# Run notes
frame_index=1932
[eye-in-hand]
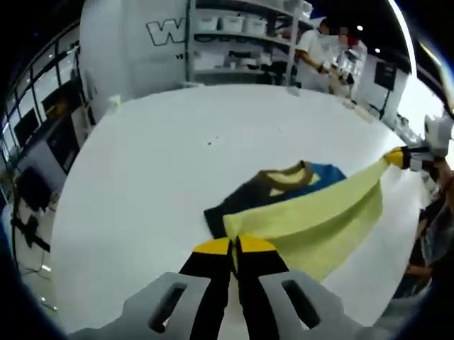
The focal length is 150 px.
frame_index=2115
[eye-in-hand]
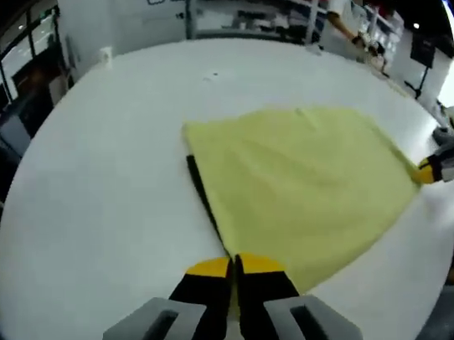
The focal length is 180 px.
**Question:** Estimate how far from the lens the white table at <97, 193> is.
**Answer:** 160 mm.

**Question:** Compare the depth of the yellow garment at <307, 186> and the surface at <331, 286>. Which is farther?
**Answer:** The yellow garment at <307, 186>.

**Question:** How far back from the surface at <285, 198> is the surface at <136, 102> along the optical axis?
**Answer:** 128 mm.

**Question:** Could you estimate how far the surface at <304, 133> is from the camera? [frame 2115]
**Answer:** 215 mm.

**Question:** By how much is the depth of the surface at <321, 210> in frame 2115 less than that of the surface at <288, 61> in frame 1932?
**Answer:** 1638 mm.

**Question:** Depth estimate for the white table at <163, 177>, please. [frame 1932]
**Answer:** 294 mm.

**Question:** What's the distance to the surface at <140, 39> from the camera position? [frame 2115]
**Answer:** 908 mm.

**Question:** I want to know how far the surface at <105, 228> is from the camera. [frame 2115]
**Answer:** 137 mm.

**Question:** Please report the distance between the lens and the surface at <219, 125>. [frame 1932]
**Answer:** 449 mm.

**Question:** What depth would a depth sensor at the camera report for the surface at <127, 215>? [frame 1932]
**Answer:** 224 mm.

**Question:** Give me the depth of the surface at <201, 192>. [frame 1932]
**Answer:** 275 mm.

